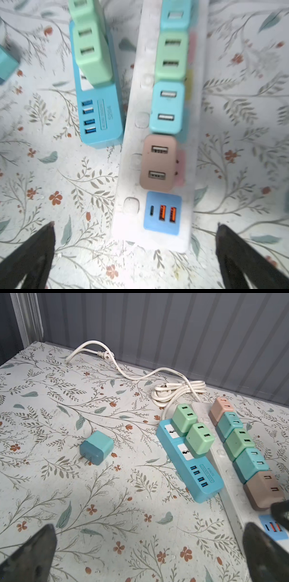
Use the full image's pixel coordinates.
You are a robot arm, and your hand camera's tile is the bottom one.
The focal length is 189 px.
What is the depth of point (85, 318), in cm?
54.2
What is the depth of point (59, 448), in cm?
33.2
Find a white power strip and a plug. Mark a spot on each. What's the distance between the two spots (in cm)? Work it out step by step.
White power strip: pixel (221, 462), depth ≈ 34.5 cm
Plug: pixel (96, 447), depth ≈ 31.5 cm
Gap in the image plane ≈ 22.2 cm
Depth gap = 34.5 - 31.5 = 3.0 cm
Total distance = √(gap in the image plane² + depth gap²) = √(22.2² + 3.0²) = 22.4 cm
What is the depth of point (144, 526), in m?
0.27
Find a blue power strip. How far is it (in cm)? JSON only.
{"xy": [199, 480], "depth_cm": 31.1}
